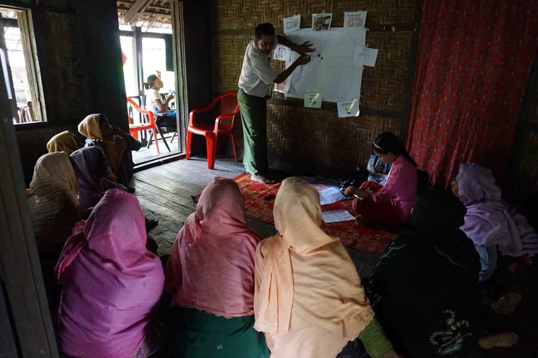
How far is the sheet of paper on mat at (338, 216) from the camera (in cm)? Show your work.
Edge pixels: (323, 220), (354, 217)
True size ~ 27.8 cm
Size in the image = sqrt((354 - 323)**2 + (220 - 217)**2) = 31 px
Focal length ~ 340 px
Depth = focal length * true size / size in the image = 340 * 27.8 / 31 = 304.9 cm
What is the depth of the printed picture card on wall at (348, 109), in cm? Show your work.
Edge pixels: (337, 108), (359, 108)
True size ~ 23.5 cm
Size in the image = 359 - 337 = 22 px
Depth = focal length * true size / size in the image = 340 * 23.5 / 22 = 363.2 cm
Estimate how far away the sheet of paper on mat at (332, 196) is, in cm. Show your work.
Edge pixels: (320, 203), (345, 196)
True size ~ 26.1 cm
Size in the image = sqrt((345 - 320)**2 + (203 - 196)**2) = 26 px
Depth = focal length * true size / size in the image = 340 * 26.1 / 26 = 341.3 cm
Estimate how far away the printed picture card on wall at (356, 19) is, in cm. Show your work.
Edge pixels: (343, 19), (366, 19)
True size ~ 22.4 cm
Size in the image = 366 - 343 = 23 px
Depth = focal length * true size / size in the image = 340 * 22.4 / 23 = 331.1 cm
